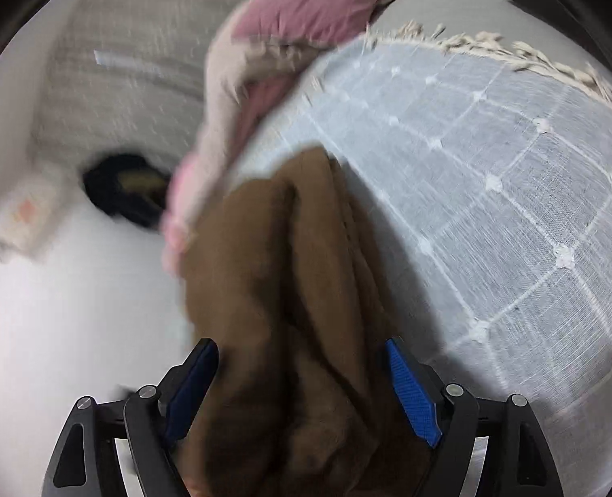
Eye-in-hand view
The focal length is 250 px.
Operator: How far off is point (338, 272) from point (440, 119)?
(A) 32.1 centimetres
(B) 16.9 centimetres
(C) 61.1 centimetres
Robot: B
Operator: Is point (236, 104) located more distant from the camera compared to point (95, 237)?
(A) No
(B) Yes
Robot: A
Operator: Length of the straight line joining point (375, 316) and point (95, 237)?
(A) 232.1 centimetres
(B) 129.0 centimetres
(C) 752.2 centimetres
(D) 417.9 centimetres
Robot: A
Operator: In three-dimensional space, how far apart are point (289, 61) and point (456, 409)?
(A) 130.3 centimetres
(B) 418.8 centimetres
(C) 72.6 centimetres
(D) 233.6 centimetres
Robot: C
